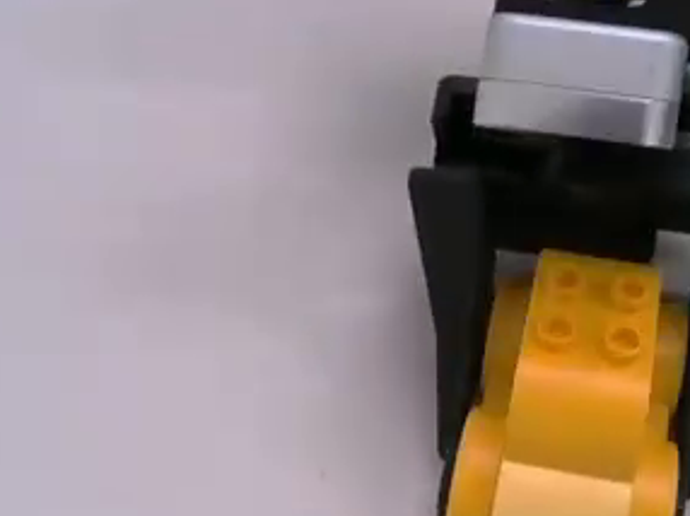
The point at (510, 367) is at a depth of 10 inches.
The range from the camera to the point at (363, 210) is 13 inches.
The taxi at (563, 423) lies at a distance from the point at (6, 309) of about 7 inches.
Seen from the camera, of the point at (478, 514) and the point at (32, 184) the further one is the point at (32, 184).
Measured from the camera, the taxi at (563, 423) is 9 inches away.
The depth of the point at (6, 309) is 12 inches.
distance from the point at (510, 367) to the point at (363, 210) is roughly 4 inches
The point at (433, 374) lies at a distance from the point at (606, 162) of about 3 inches.
